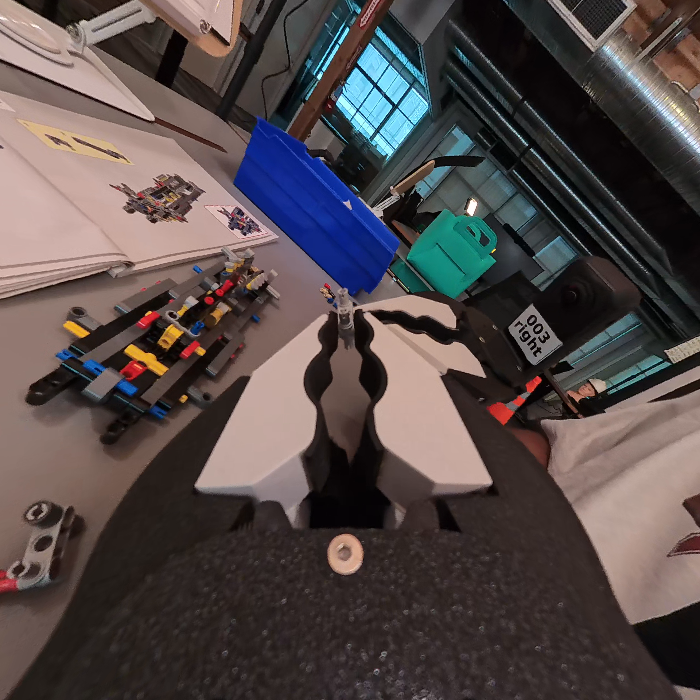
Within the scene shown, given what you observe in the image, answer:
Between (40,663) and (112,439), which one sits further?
(112,439)

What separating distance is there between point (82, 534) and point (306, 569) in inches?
5.08

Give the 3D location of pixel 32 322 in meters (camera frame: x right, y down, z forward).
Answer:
(-0.167, -0.015, 0.155)

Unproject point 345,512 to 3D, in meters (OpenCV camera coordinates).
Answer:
(-0.003, 0.110, 0.198)

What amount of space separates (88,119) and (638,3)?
453.4 cm

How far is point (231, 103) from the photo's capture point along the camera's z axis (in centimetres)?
68.1

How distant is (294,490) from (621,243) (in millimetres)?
6344

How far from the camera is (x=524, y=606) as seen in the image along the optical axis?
1.73 inches

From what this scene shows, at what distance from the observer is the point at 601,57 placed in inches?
97.62

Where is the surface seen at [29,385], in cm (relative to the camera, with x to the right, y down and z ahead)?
(-14.9, 1.6, 13.7)

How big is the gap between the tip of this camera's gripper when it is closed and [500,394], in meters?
0.117

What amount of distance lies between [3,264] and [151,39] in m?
4.960

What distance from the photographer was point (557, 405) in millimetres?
3877

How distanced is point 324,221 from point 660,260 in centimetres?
575.4

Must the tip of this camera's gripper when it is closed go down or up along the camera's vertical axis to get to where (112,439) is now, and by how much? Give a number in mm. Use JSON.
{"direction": "down", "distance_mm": 56}

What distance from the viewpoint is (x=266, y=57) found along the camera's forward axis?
4.164 metres

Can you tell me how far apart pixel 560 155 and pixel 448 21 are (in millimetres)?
2436

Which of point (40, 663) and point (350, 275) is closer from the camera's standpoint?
point (40, 663)

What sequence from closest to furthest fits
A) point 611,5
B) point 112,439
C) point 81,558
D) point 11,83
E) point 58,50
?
1. point 81,558
2. point 112,439
3. point 11,83
4. point 58,50
5. point 611,5

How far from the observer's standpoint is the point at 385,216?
356.8 centimetres

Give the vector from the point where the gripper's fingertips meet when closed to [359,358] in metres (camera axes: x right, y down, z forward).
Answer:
(0.013, 0.026, 0.229)

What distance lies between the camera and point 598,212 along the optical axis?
451.2 cm

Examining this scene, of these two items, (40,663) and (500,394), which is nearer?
(40,663)

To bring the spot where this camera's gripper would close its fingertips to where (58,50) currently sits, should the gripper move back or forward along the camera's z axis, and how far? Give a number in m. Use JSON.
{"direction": "forward", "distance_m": 0.187}

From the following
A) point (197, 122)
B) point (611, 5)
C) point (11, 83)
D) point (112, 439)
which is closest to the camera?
point (112, 439)

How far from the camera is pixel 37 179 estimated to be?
19.1cm

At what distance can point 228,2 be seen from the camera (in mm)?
375
